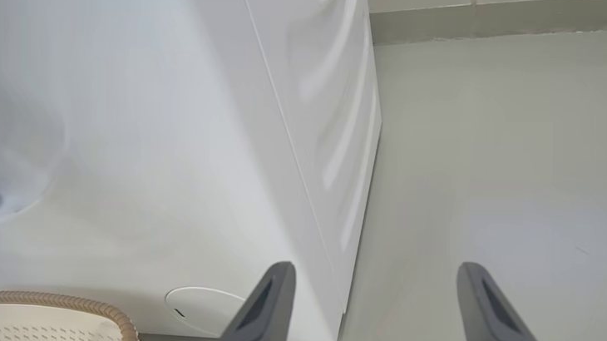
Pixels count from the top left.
The camera is separated from the surface at <359, 293> by 0.472 m.
The camera is separated from the round cap at pixel <200, 308> by 0.404 m.
The camera is separated from the surface at <565, 180> by 0.522 m.
